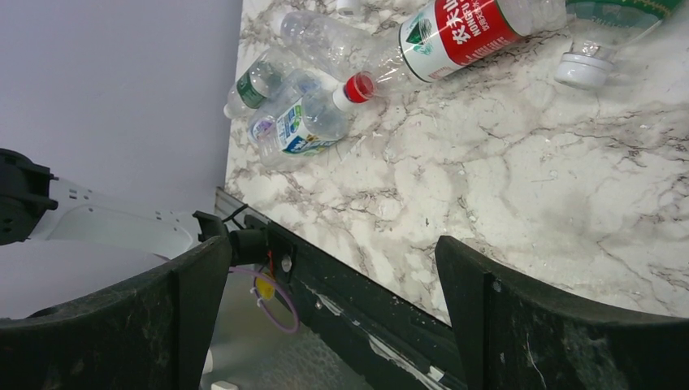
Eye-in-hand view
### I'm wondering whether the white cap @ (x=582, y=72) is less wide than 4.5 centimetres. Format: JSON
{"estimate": true}

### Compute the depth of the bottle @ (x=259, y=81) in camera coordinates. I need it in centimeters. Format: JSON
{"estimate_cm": 56.0}

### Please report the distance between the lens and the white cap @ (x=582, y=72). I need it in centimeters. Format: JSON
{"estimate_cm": 22.2}

